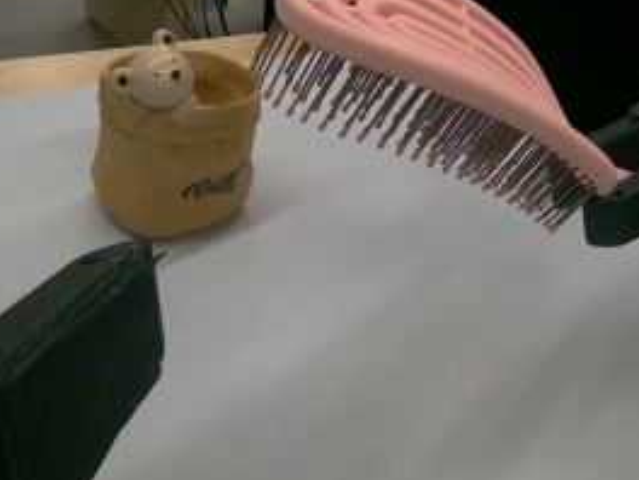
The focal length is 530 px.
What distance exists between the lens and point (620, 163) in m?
0.20

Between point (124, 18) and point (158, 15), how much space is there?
219 mm

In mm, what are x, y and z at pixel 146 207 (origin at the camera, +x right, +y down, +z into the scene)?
(-86, -16, 268)

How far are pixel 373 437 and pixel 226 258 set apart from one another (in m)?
0.12

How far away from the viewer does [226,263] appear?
0.934 feet

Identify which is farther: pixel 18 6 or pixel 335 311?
pixel 18 6

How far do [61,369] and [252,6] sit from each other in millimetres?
2245

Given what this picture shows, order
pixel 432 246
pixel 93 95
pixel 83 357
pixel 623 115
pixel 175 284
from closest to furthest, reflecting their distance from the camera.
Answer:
pixel 83 357
pixel 175 284
pixel 432 246
pixel 93 95
pixel 623 115

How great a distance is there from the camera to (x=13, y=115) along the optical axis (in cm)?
34.9

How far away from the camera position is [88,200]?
0.30 m

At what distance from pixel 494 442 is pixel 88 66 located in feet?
1.41

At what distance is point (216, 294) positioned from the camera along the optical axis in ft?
0.87

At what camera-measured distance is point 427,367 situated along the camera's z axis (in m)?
0.26

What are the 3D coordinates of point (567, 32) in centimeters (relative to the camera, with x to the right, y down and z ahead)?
(57.7, -48.1, 116.5)

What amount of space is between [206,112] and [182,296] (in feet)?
0.29

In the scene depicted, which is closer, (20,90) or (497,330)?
(497,330)

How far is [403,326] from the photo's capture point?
10.83 inches

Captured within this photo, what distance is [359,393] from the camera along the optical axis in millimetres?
238

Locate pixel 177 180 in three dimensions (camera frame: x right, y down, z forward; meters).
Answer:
(-0.069, -0.029, 0.263)

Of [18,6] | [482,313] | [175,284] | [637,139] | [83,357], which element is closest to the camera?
[83,357]

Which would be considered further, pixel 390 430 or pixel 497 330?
pixel 497 330

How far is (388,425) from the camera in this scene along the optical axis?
0.23 meters

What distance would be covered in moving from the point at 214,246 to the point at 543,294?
0.20m
